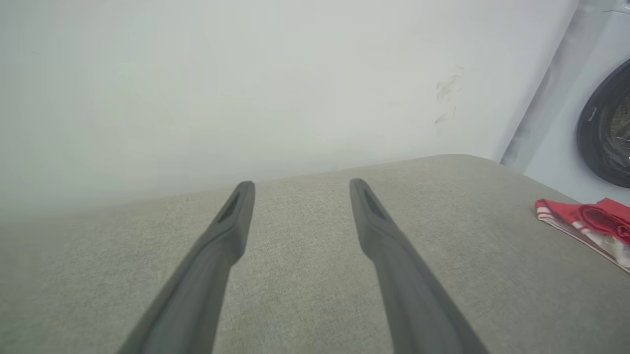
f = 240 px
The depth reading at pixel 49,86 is 329 millimeters.
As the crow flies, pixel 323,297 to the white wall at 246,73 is 389 millimeters.
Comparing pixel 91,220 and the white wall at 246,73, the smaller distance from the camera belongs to pixel 91,220.
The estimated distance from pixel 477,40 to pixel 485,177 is 435 millimeters.
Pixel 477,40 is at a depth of 640 millimeters.
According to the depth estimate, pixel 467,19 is 596 millimeters from the camera.
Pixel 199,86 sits 415 millimeters from the camera.
